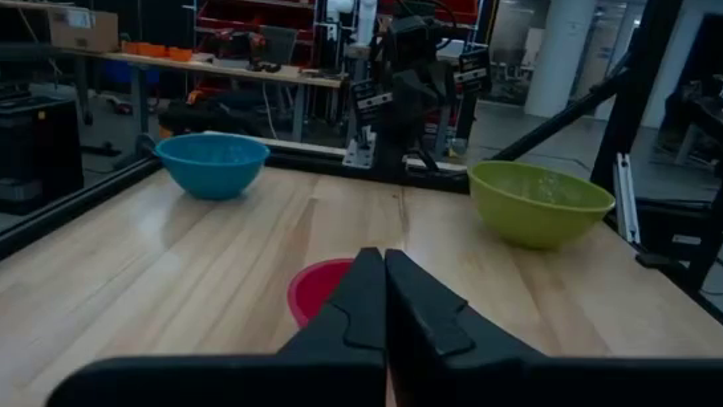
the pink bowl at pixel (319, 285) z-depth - 361 millimeters
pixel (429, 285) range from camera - 83 millimeters
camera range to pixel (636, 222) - 672 millimeters
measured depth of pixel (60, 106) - 2014 millimeters
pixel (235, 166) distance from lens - 549 millimeters
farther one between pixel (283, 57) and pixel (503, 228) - pixel (283, 57)
